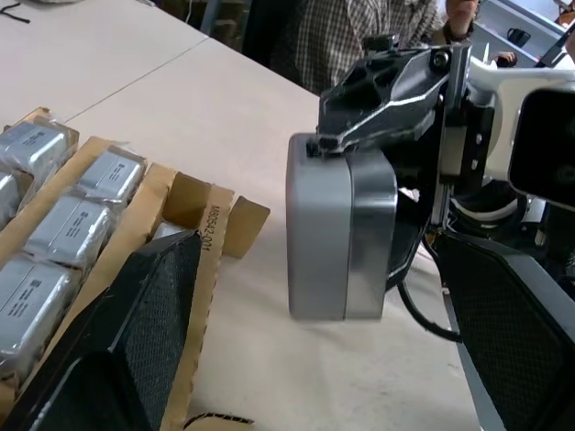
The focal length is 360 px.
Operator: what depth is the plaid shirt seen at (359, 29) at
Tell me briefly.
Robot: About 888 millimeters from the camera.
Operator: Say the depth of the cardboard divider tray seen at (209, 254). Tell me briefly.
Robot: Roughly 212 millimeters from the viewpoint.
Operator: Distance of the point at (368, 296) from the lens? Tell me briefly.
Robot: It's 96 millimeters away.
